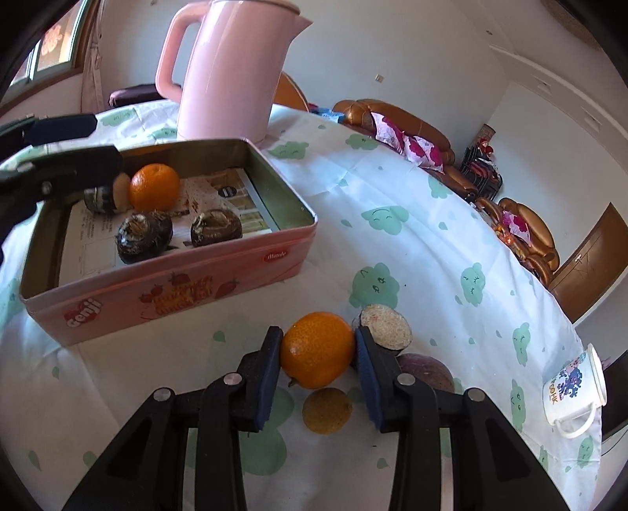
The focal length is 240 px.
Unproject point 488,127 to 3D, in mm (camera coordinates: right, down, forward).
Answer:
(3052, -2560, 2905)

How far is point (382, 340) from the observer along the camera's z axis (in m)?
0.127

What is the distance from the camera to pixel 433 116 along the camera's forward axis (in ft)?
8.529

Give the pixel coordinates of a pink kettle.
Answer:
(232, 67)

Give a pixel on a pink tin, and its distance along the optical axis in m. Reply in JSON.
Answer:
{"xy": [165, 291], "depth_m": 0.111}

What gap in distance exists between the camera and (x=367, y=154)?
317 mm

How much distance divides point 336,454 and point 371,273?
6.01 inches

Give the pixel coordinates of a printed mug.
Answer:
[575,387]

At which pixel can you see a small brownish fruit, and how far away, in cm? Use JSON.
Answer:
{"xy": [327, 410], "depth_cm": 10.9}

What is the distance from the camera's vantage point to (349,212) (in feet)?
0.901

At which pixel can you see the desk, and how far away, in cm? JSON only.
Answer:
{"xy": [412, 220], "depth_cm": 29.0}

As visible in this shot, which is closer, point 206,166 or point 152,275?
point 152,275

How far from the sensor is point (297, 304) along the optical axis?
166mm

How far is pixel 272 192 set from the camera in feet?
0.649

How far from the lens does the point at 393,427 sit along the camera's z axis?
0.063 meters

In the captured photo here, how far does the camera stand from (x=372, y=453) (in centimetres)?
11.0

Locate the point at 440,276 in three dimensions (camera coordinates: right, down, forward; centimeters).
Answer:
(13.8, 0.6, 24.6)

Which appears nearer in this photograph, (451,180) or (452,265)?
(452,265)

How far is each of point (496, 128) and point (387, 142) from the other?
295.5 cm

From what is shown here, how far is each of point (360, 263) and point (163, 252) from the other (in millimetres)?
164

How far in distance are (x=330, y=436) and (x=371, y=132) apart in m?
2.425

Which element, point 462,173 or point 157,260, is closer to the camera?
point 157,260
